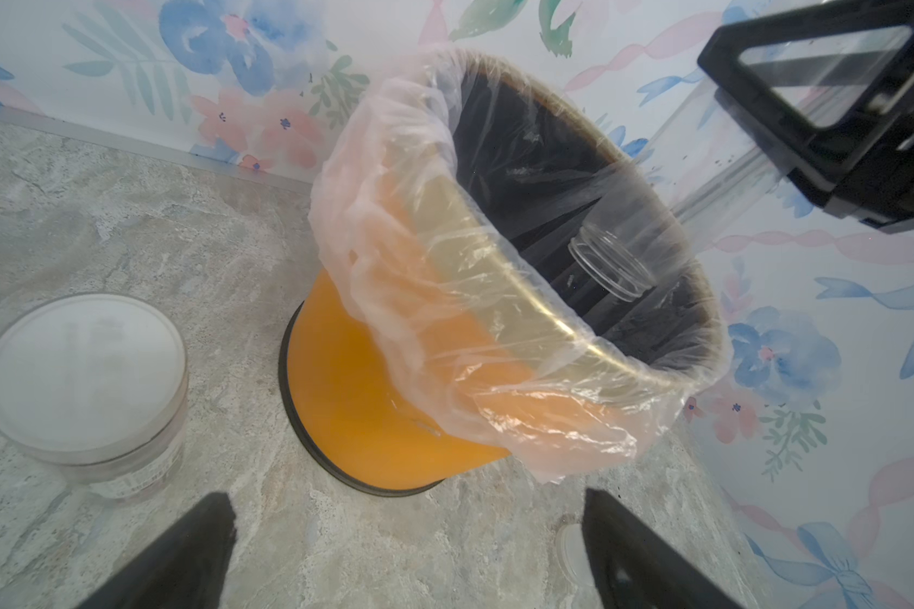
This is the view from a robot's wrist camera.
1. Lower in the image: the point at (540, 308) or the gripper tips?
the gripper tips
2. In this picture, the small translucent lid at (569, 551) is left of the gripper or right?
right
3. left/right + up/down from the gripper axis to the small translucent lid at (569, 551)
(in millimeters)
right: 177 and down: 327
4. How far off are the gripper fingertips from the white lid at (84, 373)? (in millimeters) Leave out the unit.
138
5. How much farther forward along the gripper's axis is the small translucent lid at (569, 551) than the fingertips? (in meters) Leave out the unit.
0.179
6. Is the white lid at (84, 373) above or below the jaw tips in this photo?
above
